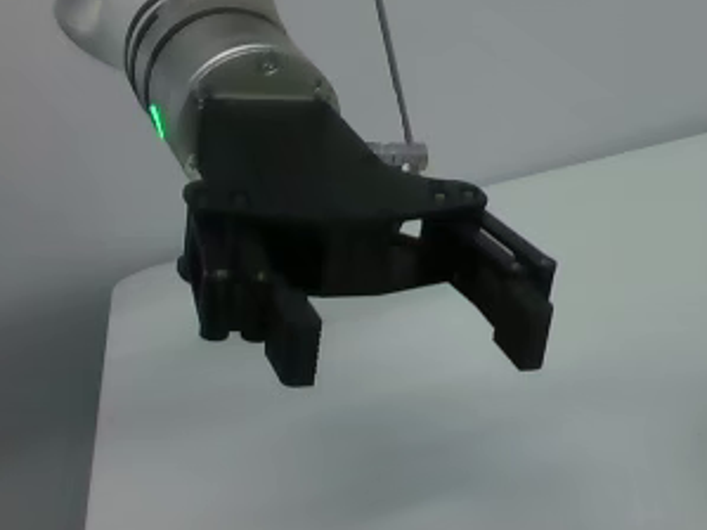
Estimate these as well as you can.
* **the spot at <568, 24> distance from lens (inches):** 35.4
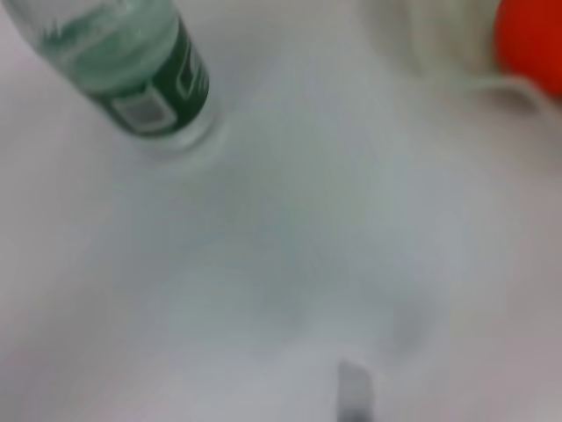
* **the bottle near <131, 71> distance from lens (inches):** 8.6
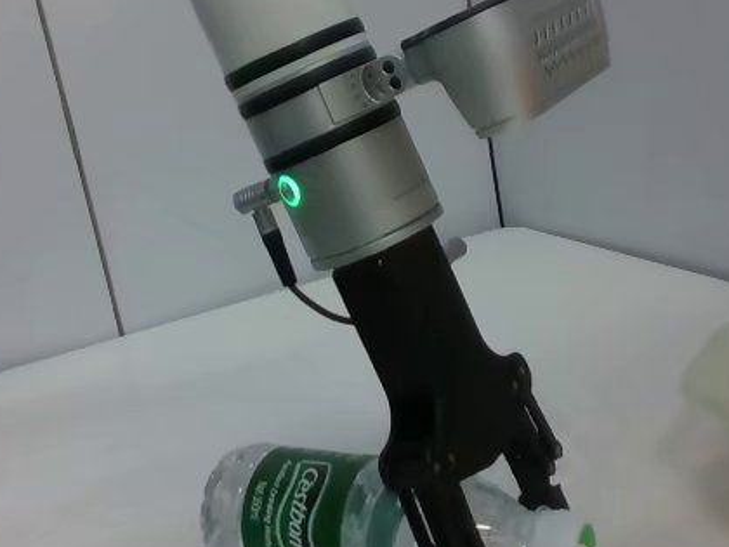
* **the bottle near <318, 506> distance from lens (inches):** 18.0
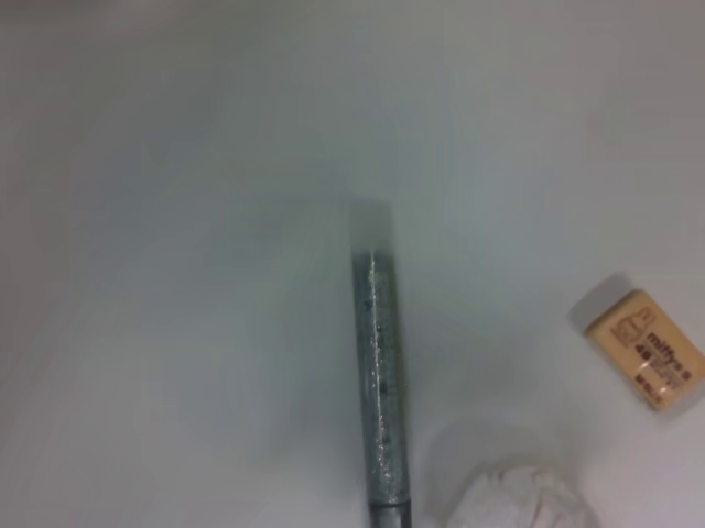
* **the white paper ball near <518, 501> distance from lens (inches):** 8.3
